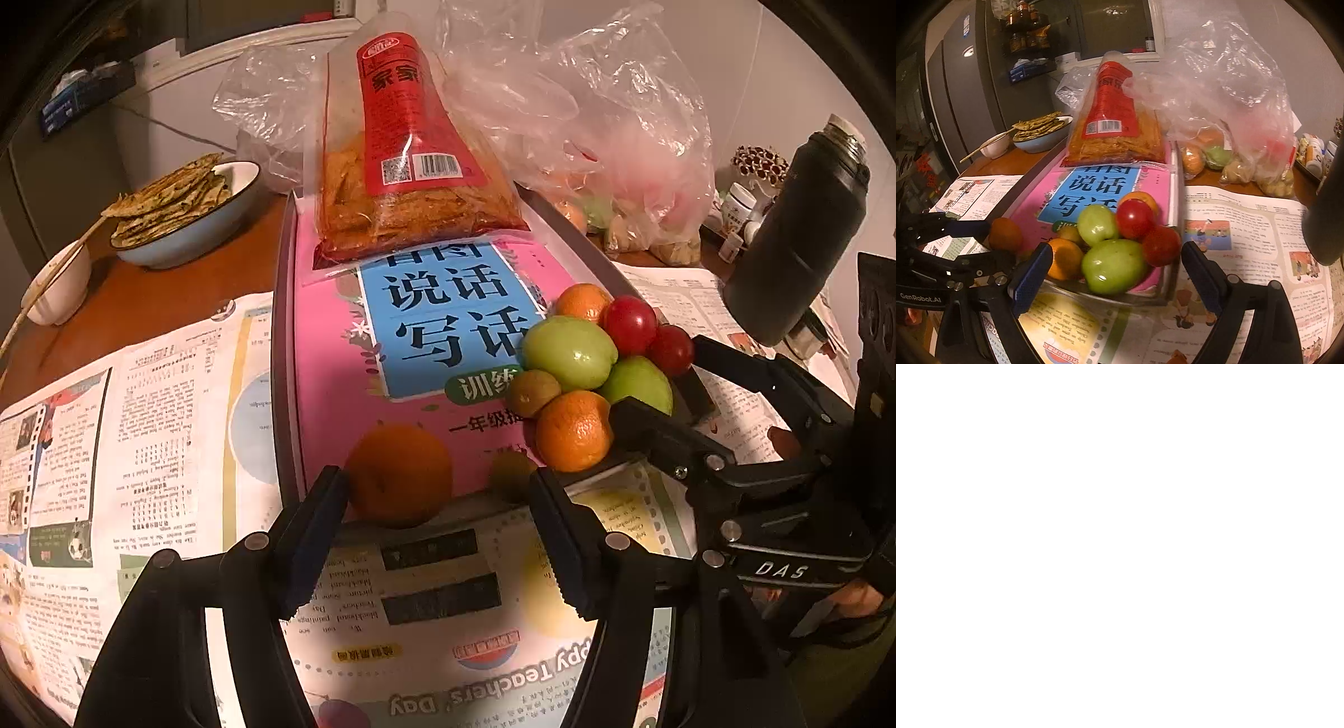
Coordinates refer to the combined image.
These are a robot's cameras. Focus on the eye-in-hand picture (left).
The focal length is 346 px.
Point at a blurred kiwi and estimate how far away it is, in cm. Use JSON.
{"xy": [512, 477], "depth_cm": 13.8}
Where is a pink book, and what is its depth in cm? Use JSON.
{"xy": [336, 359], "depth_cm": 19.2}
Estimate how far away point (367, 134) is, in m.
0.213
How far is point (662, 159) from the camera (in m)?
0.211
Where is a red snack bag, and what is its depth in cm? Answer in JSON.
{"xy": [408, 184], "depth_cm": 22.0}
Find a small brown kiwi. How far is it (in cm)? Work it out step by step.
Pixel: (531, 393)
Edge pixels: (509, 408), (549, 374)
Size in the image = √((549 - 509)² + (408 - 374)²) = 52 px
Actual size ≈ 2.6 cm
Distance = focal length · actual size / size in the image = 346 · 2.6 / 52 = 17.3 cm
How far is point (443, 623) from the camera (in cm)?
12.6
